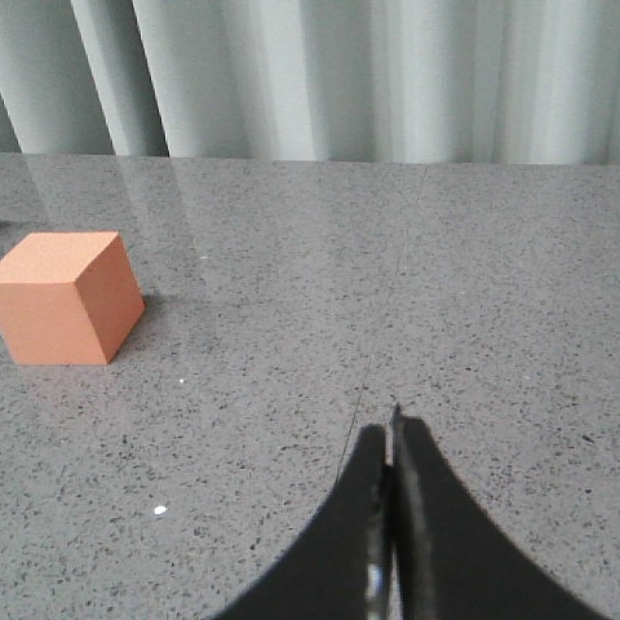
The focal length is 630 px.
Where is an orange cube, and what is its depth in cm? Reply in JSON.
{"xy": [63, 297], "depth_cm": 36.9}
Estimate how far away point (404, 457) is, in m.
0.097
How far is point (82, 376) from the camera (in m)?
0.389
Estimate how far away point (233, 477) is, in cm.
31.8
